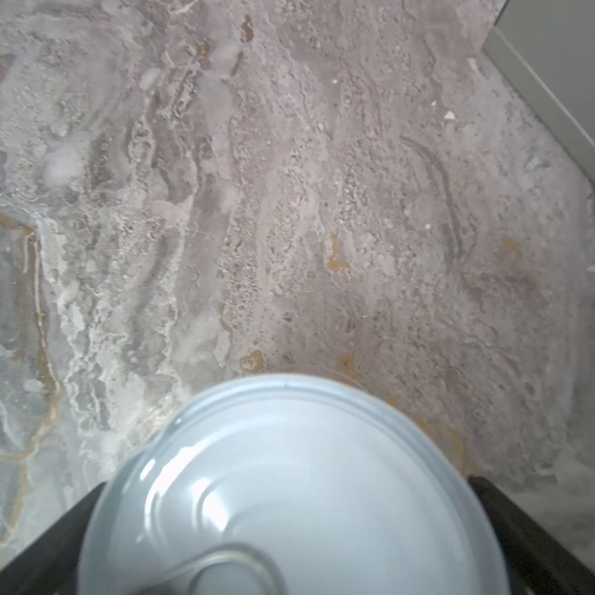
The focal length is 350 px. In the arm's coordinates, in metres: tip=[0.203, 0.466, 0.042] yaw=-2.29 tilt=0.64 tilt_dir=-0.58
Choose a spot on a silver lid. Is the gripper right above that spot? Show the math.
Silver lid: at (292, 499)
Where the gripper would land: (281, 500)
Offset right in the image ≈ 0.006 m
Offset up in the image ≈ 0.012 m
Image right, in the arm's axes = (cos(yaw), sin(yaw)) = (cos(-2.29), sin(-2.29)) = (-0.659, -0.752)
Image up, in the arm's axes = (-sin(yaw), cos(yaw)) = (0.752, -0.659)
Move = offset right * image right + offset up * image up = 0.006 * (-0.659, -0.752) + 0.012 * (0.752, -0.659) = (0.005, -0.012) m
Target = tip + move = (0.203, 0.466) + (0.005, -0.012) = (0.208, 0.454) m
Distance to move = sqrt(0.005^2 + (-0.012)^2) = 0.013 m
Lined up (within 0.02 m)? 0.013 < 0.02, so yes
